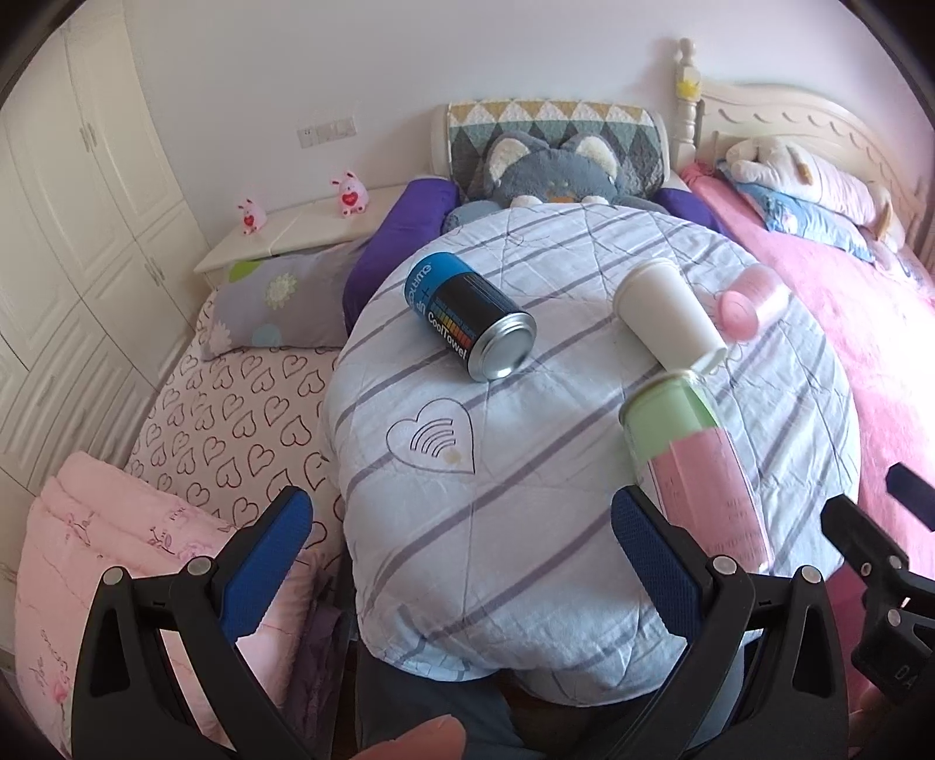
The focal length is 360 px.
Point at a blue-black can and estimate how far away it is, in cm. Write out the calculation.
Position in the image: (468, 316)
Edges: (441, 337), (498, 288)
Span in the image = √((498 - 441)² + (337 - 288)²) = 75 px
True span ≈ 5.8 cm
Depth = focal length · true span / span in the image = 360 · 5.8 / 75 = 27.8 cm
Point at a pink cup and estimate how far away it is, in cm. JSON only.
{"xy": [751, 307], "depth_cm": 24.0}
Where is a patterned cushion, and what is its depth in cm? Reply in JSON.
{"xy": [556, 126], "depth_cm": 83.7}
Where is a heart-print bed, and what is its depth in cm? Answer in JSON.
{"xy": [234, 410], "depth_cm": 89.2}
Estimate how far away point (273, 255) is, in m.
1.119
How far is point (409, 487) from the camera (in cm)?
23.7
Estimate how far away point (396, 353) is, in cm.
31.7
